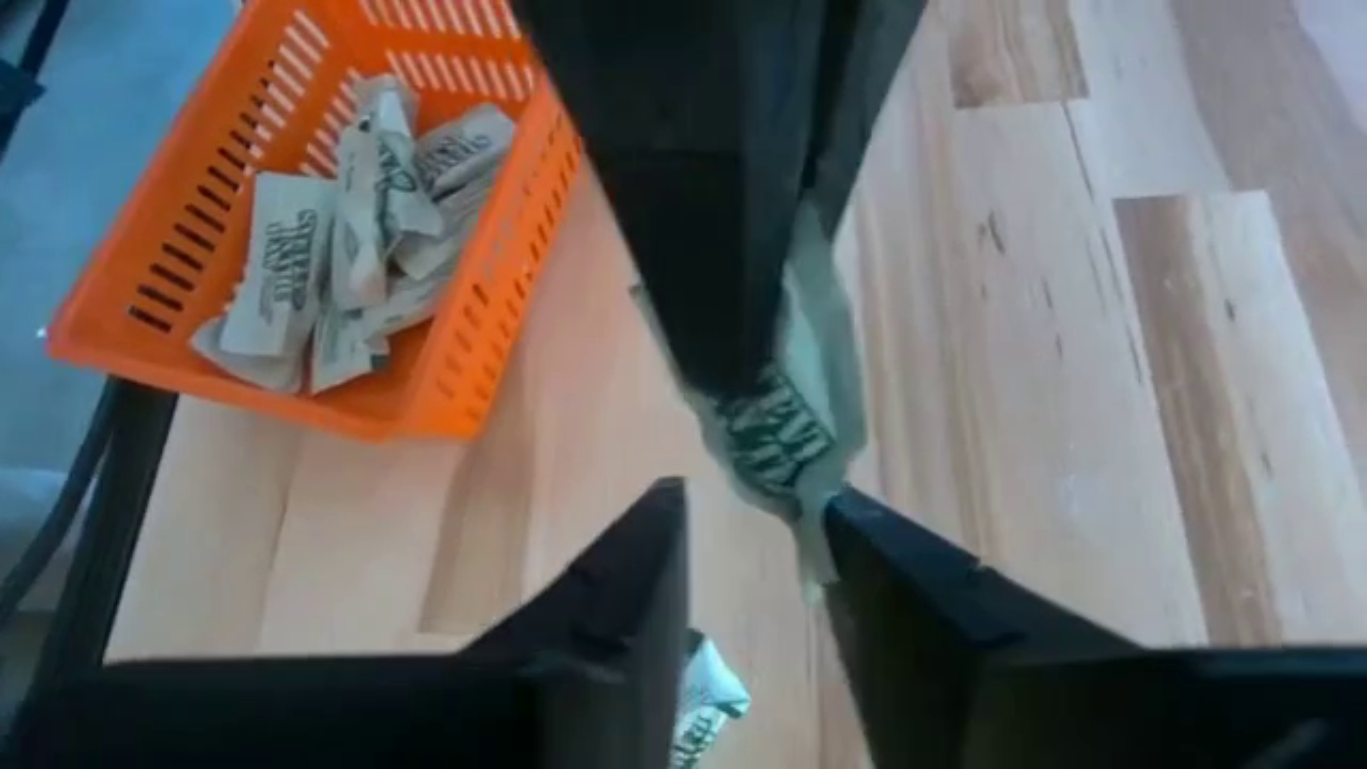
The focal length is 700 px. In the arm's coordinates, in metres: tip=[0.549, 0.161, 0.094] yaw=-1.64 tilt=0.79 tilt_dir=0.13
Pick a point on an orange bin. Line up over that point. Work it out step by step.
Orange bin: at (268, 110)
Spot straight below the gripper: (760, 504)
Gap right in the picture ≈ -0.160 m
Gap up in the picture ≈ 0.146 m
Picture right, in the arm's axes = (cos(yaw), sin(yaw)) = (cos(-1.64), sin(-1.64)) = (-0.069, -0.998)
Picture up, in the arm's axes = (-sin(yaw), cos(yaw)) = (0.998, -0.069)
Move = gap right × picture right + gap up × picture up = -0.160 × (-0.069, -0.998) + 0.146 × (0.998, -0.069) = (0.157, 0.150) m
Target = tip + move = (0.549, 0.161) + (0.157, 0.150) = (0.706, 0.311) m
Length of the move = √(0.157² + 0.150²) = 0.217 m
Lined up before moving (within 0.02 m)? 0.217 ≥ 0.02, so no
